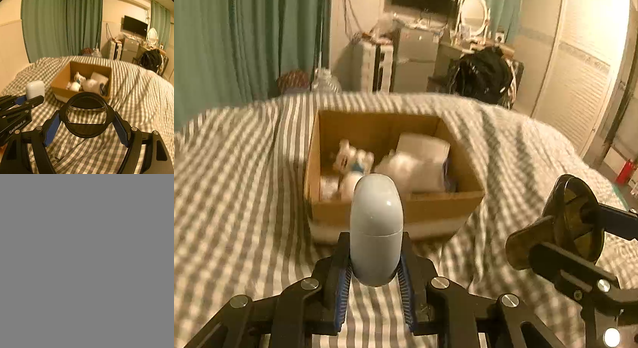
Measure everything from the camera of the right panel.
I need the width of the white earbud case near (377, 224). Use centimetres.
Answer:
roughly 2.2 centimetres
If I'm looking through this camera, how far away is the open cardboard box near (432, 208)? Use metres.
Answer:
roughly 0.272 metres
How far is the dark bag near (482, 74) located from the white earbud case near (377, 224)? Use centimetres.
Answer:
roughly 156.9 centimetres
